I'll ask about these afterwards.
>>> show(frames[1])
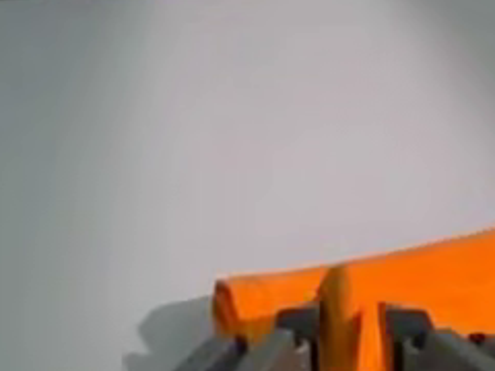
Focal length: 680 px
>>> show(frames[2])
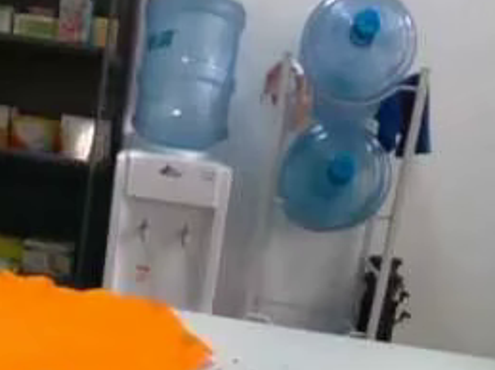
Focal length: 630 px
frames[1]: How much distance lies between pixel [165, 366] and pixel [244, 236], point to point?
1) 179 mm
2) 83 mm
2) 83 mm
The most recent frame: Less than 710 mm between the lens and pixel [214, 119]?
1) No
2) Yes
1) No
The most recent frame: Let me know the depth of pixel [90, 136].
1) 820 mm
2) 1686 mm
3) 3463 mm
2) 1686 mm
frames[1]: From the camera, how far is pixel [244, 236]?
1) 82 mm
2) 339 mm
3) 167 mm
2) 339 mm
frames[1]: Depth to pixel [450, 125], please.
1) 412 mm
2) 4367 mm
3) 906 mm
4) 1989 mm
1) 412 mm
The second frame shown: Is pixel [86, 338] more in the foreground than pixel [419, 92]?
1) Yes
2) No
1) Yes
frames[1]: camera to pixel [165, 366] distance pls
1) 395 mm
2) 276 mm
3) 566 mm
2) 276 mm
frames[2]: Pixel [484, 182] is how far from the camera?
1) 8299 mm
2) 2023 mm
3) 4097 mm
2) 2023 mm
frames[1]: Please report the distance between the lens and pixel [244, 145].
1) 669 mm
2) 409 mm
2) 409 mm
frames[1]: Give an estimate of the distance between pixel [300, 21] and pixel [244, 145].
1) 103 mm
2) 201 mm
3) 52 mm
2) 201 mm
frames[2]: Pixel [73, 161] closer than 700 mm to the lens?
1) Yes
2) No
2) No
